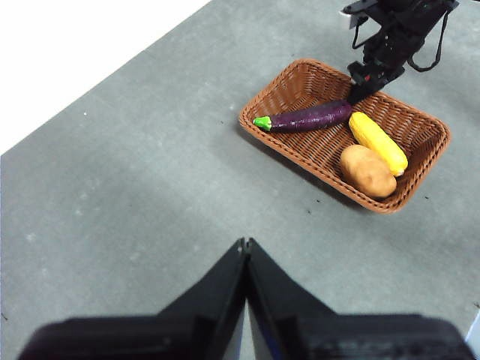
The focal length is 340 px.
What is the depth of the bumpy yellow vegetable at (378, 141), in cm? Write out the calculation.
Real span ~ 3.4 cm
Edges: (371, 149), (386, 134)
Apparent span = sqrt((386 - 371)**2 + (149 - 134)**2) = 21 px
Depth = focal length * real span / apparent span = 340 * 3.4 / 21 = 55.0 cm
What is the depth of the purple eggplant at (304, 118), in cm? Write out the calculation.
Real span ~ 15.9 cm
Edges: (262, 128), (351, 109)
Apparent span = sqrt((351 - 262)**2 + (128 - 109)**2) = 91 px
Depth = focal length * real span / apparent span = 340 * 15.9 / 91 = 59.4 cm
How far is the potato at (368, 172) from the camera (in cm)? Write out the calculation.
Real span ~ 9.3 cm
Edges: (341, 154), (394, 190)
Apparent span = sqrt((394 - 341)**2 + (190 - 154)**2) = 64 px
Depth = focal length * real span / apparent span = 340 * 9.3 / 64 = 49.4 cm
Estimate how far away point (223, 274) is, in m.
0.098
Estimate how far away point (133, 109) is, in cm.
69.7
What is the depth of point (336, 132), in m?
0.606
